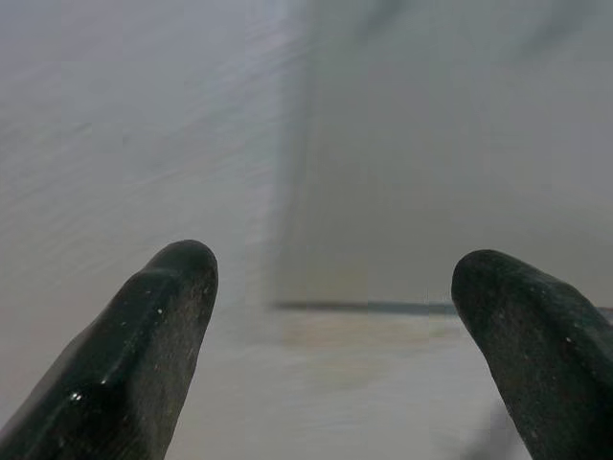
Measured from the camera, pixel (155, 371) is 6.5 cm away.
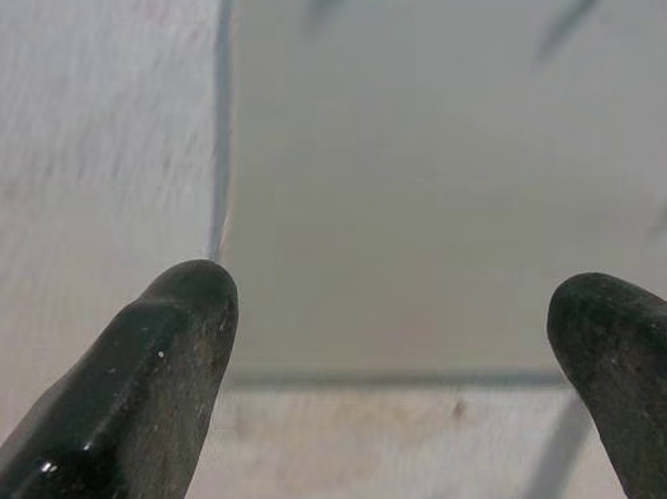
Measured from the camera, pixel (431, 431) is 20.3 cm away.
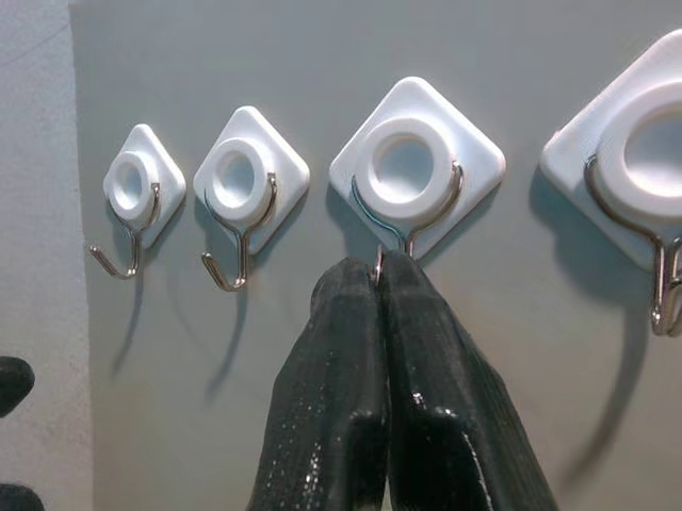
Measured from the camera, pixel (523, 366) is 11.1 cm away.
